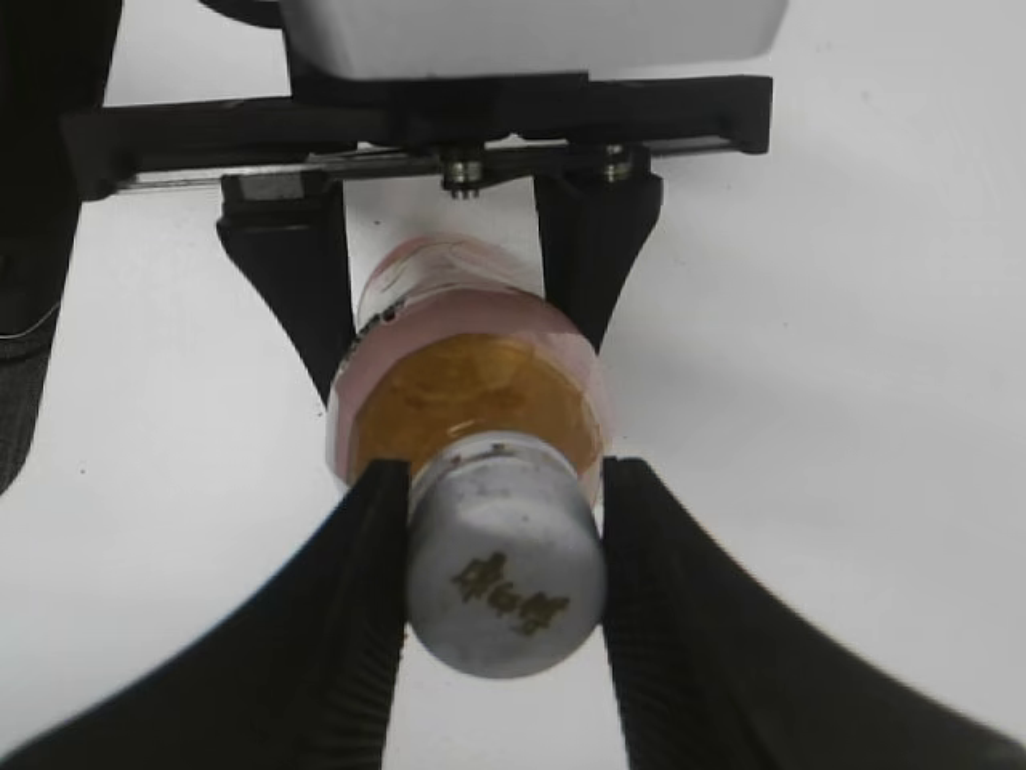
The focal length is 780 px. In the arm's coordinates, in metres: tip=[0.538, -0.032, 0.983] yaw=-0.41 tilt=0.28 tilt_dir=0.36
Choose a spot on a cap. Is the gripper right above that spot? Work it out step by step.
Cap: pixel (508, 579)
Spot straight below the gripper: (509, 520)
Offset right in the image ≈ -0.004 m
Offset up in the image ≈ 0.000 m
Image right, in the arm's axes = (cos(yaw), sin(yaw)) = (cos(-0.41), sin(-0.41)) = (0.917, -0.399)
Image up, in the arm's axes = (-sin(yaw), cos(yaw)) = (0.399, 0.917)
Move = offset right × image right + offset up × image up = -0.004 × (0.917, -0.399) + 0.000 × (0.399, 0.917) = (-0.004, 0.002) m
Goal = tip + move = (0.538, -0.032) + (-0.004, 0.002) = (0.534, -0.030) m
Length of the move = √((-0.004)² + 0.002²) = 0.004 m
Lined up (within 0.02 m)? 0.004 < 0.02, so yes
